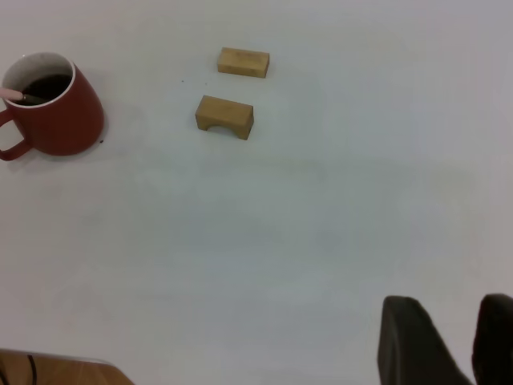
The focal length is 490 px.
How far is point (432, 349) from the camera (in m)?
0.097
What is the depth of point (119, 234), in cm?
51.2
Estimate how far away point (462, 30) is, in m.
0.660
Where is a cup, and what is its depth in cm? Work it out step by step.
Location: (60, 111)
Edges: (52, 53), (52, 155)
Apparent span = 155 - 53 = 102 px
Real span ≈ 11.0 cm
Distance from the camera = focal length * real span / apparent span = 490 * 11.0 / 102 = 52.8 cm
